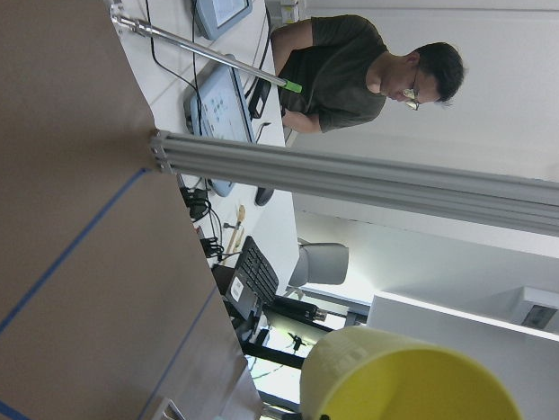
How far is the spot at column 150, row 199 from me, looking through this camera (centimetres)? 66.4 centimetres or so.
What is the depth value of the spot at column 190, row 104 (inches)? I'd estimate 34.1 inches.
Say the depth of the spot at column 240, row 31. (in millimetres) It's 1060 millimetres away.
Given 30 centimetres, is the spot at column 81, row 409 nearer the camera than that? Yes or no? no
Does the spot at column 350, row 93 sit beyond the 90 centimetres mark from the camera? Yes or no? yes
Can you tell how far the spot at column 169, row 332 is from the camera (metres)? Maybe 0.792 metres.
